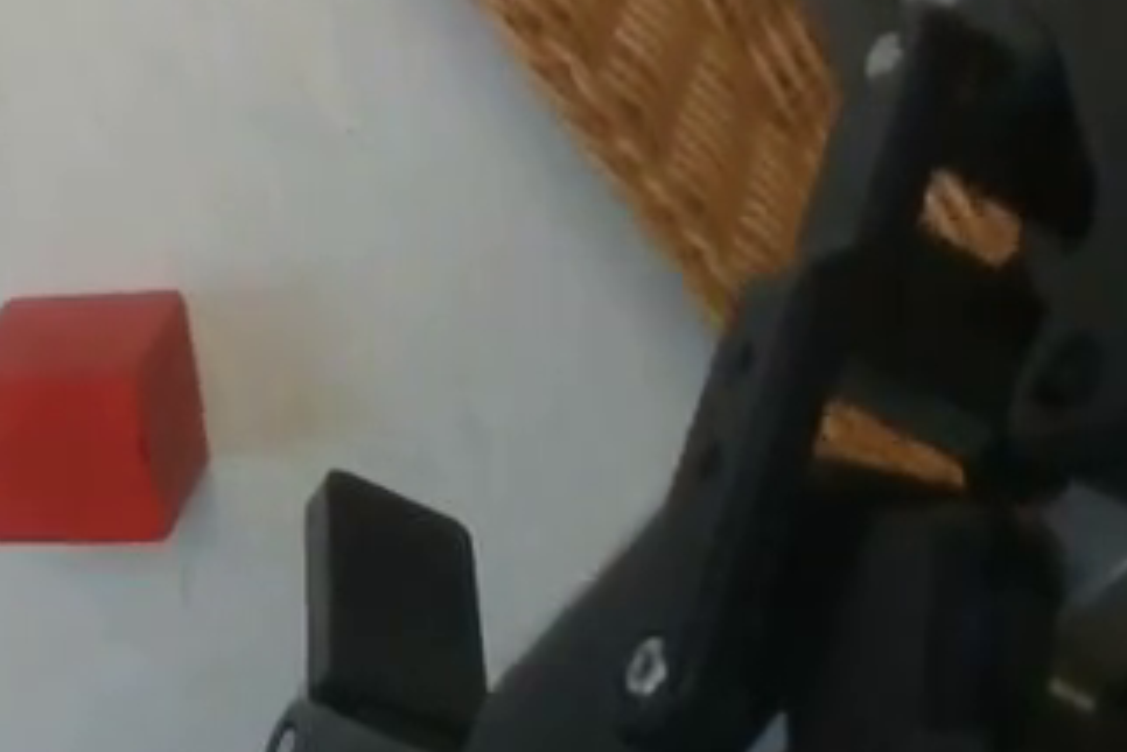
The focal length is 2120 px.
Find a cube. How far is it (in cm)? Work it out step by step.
Location: (78, 410)
Edges: (71, 299), (83, 540)
Size in the image = √((83 - 71)² + (540 - 299)²) = 241 px
Physical size ≈ 6.4 cm
Distance = focal length × physical size / size in the image = 2120 × 6.4 / 241 = 56.3 cm
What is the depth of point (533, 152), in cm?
52.0
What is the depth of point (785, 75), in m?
0.487
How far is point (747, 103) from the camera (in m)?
0.485
